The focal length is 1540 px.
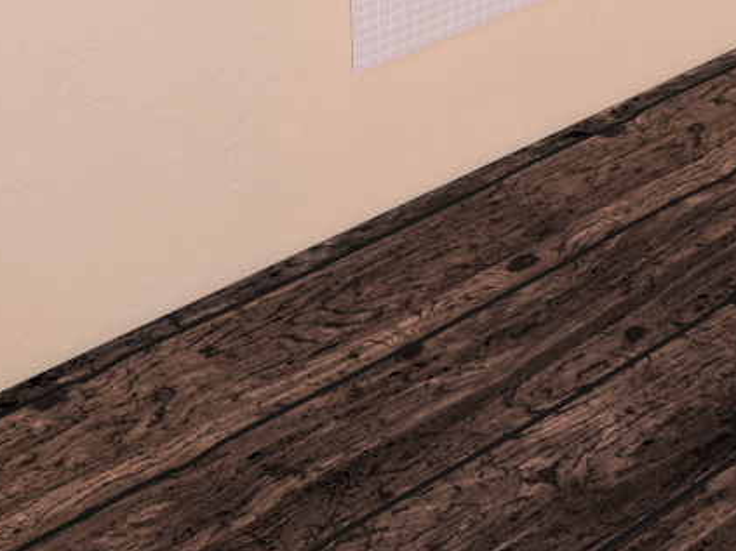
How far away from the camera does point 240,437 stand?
1911mm

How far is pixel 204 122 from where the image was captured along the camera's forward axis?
75.9 inches

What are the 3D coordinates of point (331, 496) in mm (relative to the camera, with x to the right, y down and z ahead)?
(-42, 261, 1833)

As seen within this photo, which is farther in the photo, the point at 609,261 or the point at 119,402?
the point at 609,261

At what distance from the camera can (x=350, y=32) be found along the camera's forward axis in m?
2.00

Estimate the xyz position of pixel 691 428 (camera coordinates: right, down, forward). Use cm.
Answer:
(41, 19, 190)

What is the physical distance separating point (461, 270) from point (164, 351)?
1.38 ft

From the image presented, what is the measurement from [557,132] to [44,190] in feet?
2.94

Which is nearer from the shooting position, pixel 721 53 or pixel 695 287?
pixel 695 287

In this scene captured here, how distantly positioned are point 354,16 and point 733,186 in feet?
2.23

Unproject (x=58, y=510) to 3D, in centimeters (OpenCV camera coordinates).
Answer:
(-35, 27, 183)

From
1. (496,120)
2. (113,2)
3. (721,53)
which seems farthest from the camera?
(721,53)

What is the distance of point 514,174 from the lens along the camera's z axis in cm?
233

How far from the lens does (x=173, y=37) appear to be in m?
1.82

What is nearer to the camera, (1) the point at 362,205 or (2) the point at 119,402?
(2) the point at 119,402

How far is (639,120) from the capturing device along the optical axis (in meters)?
2.44

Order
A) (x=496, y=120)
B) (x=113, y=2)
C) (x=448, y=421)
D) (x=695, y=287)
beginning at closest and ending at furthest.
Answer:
(x=113, y=2), (x=448, y=421), (x=695, y=287), (x=496, y=120)

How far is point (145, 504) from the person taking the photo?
183cm

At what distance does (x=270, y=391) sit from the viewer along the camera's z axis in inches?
77.6

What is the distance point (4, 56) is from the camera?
5.55 feet

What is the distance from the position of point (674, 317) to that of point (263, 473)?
0.60 meters

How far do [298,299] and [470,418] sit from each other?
1.05 feet

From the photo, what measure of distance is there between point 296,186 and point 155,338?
0.90 ft
